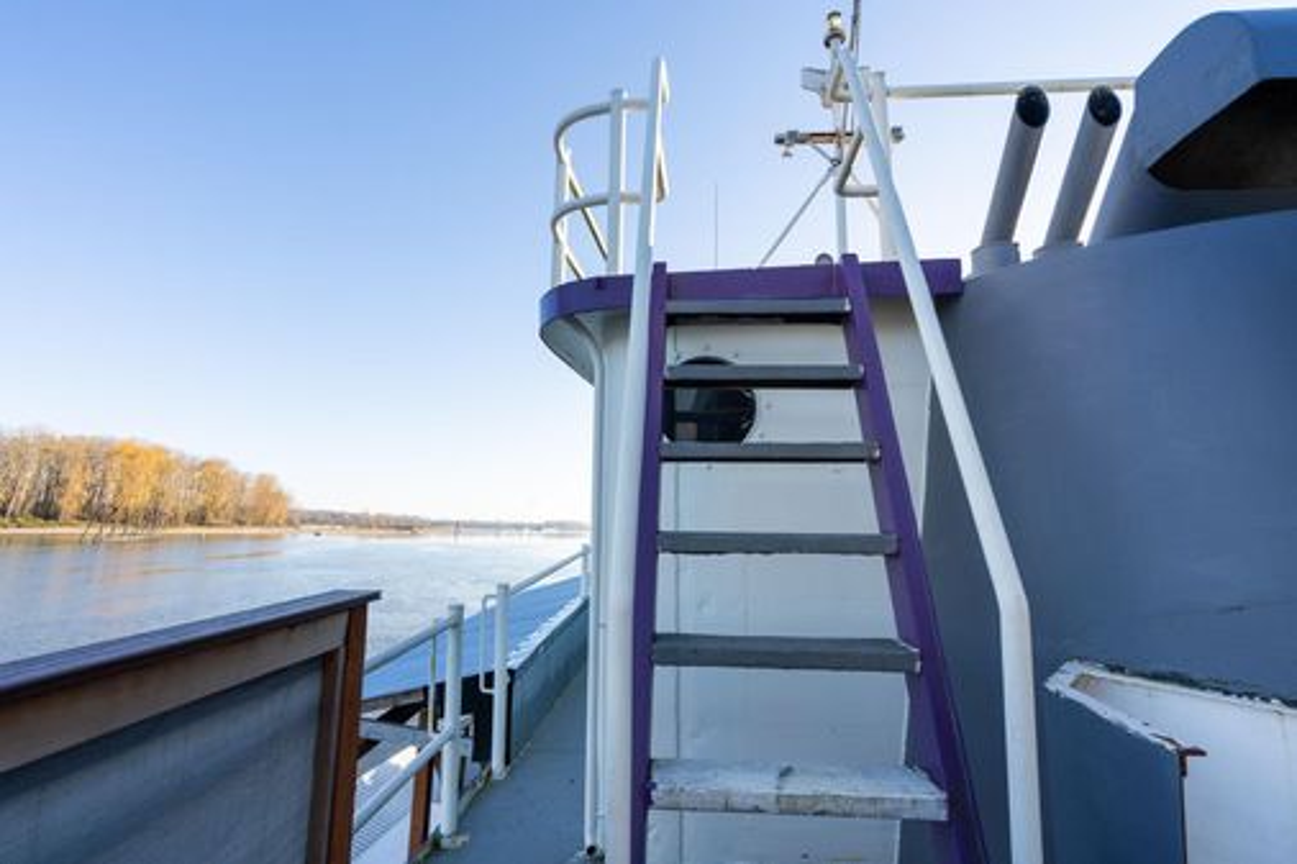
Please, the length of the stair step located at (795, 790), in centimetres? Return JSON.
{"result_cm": 59}
